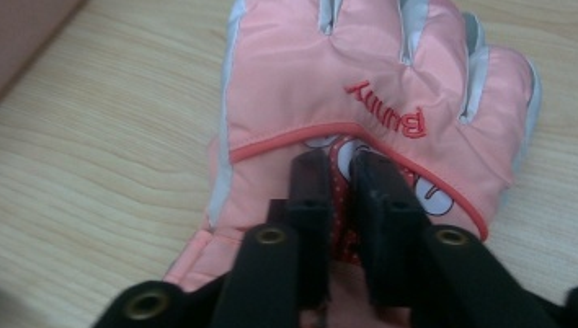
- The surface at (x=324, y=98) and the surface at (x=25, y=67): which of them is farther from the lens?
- the surface at (x=25, y=67)
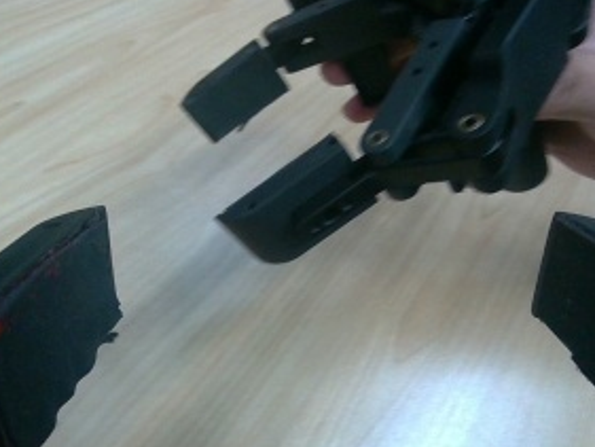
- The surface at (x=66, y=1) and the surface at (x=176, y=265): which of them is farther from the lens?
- the surface at (x=66, y=1)
